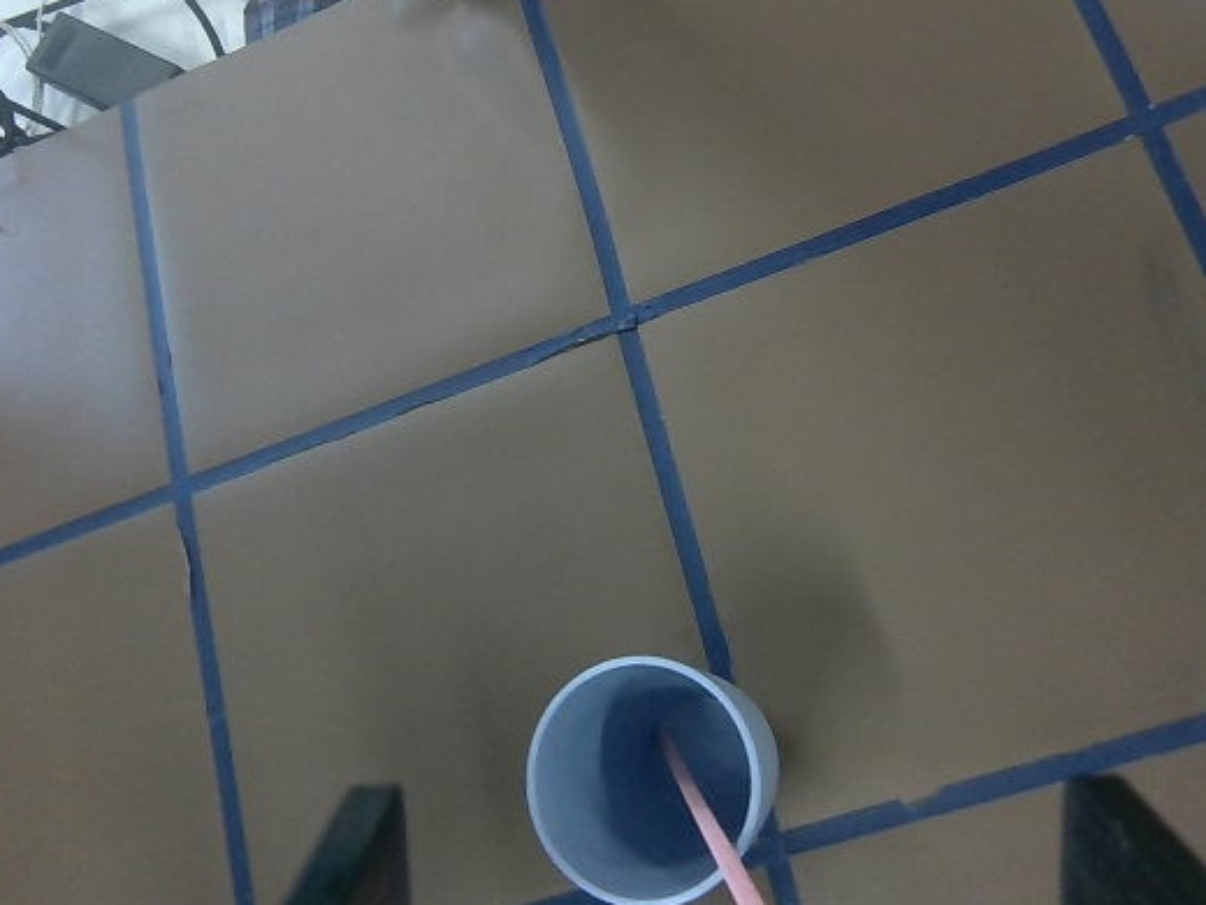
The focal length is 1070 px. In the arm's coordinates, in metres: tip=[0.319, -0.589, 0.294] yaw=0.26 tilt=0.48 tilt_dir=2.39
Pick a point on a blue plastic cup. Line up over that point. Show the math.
Blue plastic cup: at (608, 813)
Where the gripper would land: (880, 770)
Error right in the image ≈ -0.098 m
Error up in the image ≈ -0.013 m
Image right, in the arm's axes = (cos(yaw), sin(yaw)) = (cos(0.26), sin(0.26)) = (0.966, 0.257)
Image up, in the arm's axes = (-sin(yaw), cos(yaw)) = (-0.257, 0.966)
Move = error right × image right + error up × image up = -0.098 × (0.966, 0.257) + (-0.013) × (-0.257, 0.966) = (-0.091, -0.038) m
Target = tip + move = (0.319, -0.589) + (-0.091, -0.038) = (0.228, -0.627) m
Distance to move = √((-0.091)² + (-0.038)²) = 0.099 m
Lined up already (within 0.02 m)? 0.099 ≥ 0.02, so no
